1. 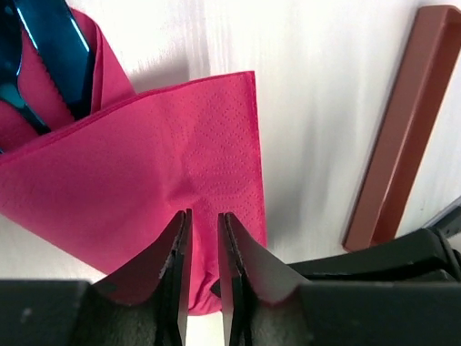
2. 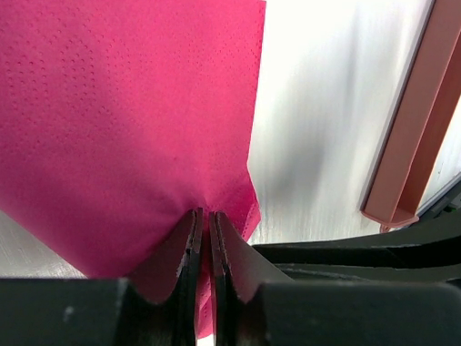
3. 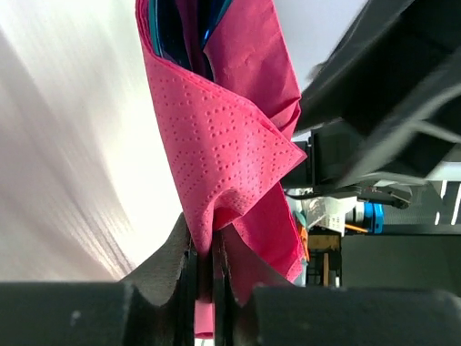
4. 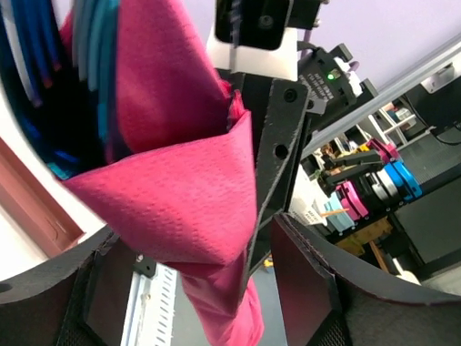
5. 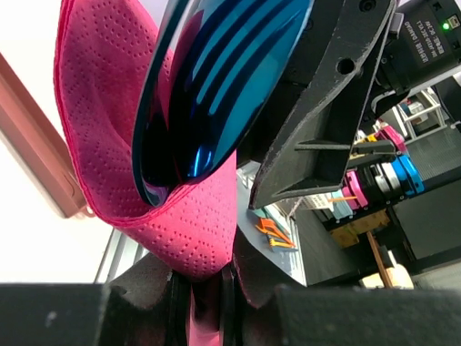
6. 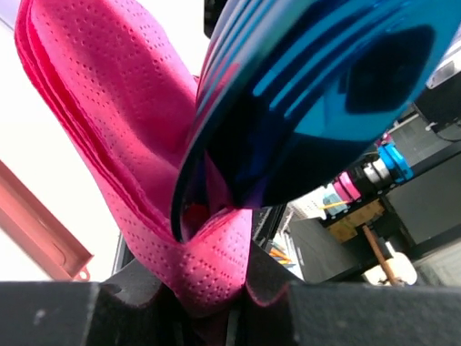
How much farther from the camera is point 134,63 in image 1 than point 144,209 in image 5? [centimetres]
6.2 centimetres
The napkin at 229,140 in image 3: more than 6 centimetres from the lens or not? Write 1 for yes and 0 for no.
1
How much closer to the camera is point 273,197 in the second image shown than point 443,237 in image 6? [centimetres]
394.4 centimetres
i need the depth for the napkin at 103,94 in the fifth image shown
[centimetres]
8.5 centimetres
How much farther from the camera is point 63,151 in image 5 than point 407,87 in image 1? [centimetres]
12.2 centimetres
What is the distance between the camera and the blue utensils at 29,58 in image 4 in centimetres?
6.1 centimetres
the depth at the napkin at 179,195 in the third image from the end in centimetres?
8.5 centimetres
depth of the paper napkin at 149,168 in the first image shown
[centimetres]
15.8 centimetres
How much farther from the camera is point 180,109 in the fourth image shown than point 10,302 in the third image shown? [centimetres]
5.7 centimetres
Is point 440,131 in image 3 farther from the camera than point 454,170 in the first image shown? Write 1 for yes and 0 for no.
0
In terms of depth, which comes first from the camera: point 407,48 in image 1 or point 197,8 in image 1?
point 197,8 in image 1
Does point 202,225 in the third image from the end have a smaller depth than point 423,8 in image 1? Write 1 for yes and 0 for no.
1
